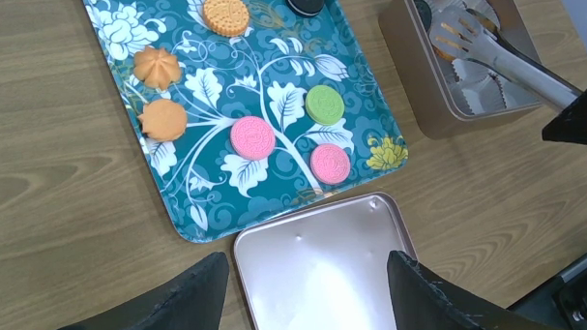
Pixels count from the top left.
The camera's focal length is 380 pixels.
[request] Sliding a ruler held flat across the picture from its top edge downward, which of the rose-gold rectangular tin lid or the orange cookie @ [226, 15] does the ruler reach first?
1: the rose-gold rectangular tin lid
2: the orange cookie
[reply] 2
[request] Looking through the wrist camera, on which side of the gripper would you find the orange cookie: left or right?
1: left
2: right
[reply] 1
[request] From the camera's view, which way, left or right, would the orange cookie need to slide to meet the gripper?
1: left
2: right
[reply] 2
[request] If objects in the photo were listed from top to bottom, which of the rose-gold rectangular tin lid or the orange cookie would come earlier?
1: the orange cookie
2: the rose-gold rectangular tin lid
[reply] 1
